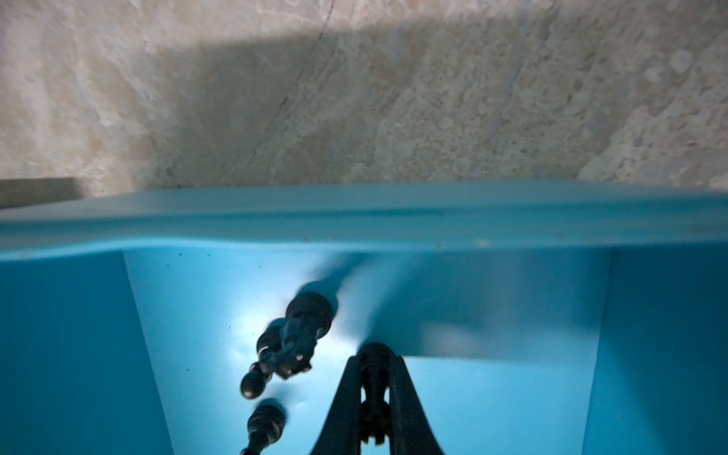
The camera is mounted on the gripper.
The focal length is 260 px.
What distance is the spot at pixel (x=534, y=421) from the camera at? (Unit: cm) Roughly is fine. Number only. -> 10
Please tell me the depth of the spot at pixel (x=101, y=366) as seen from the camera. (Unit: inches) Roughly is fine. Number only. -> 4
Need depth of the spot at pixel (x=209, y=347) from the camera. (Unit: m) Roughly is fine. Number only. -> 0.11
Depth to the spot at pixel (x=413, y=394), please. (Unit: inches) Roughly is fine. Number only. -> 3
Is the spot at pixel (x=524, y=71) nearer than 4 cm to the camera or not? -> No.
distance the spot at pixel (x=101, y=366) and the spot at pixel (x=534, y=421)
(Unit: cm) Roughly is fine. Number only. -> 17
